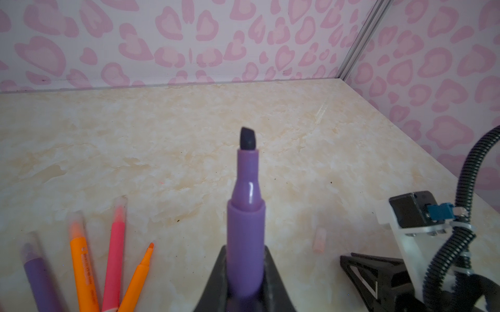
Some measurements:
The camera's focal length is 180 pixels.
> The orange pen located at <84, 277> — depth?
20.0 cm
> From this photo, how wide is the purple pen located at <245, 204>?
1.3 cm
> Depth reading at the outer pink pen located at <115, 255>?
21.9 cm
